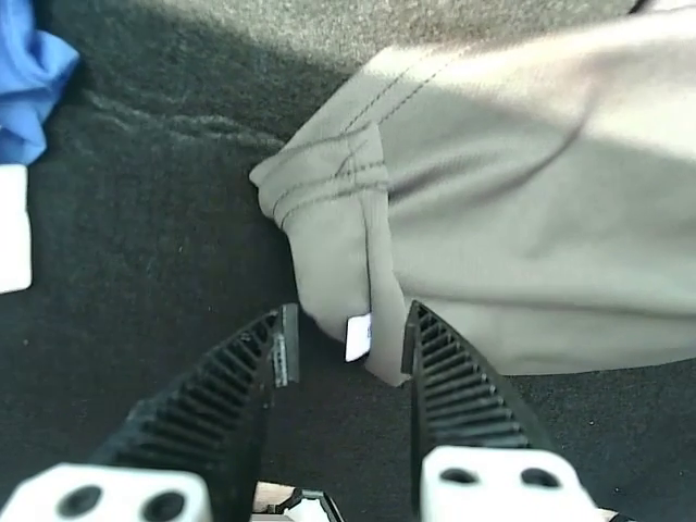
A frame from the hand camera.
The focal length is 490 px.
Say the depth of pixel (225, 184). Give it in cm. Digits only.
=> 19.8
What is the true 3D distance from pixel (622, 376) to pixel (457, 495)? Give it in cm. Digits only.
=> 24.0
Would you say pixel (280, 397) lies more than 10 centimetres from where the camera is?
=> yes
